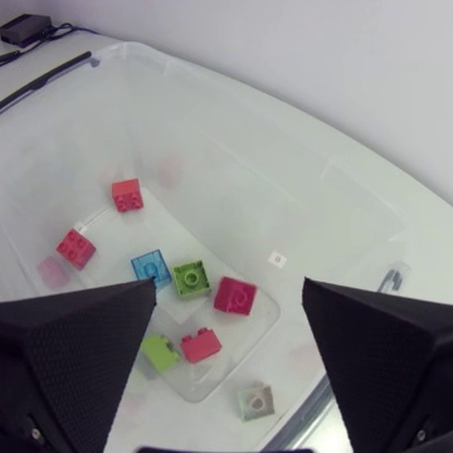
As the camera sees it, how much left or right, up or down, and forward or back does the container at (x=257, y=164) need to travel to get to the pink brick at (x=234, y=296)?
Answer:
2 centimeters left, then 11 centimeters down, then 7 centimeters forward.
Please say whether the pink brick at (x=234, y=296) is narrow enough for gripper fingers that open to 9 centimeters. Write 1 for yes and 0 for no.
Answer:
1
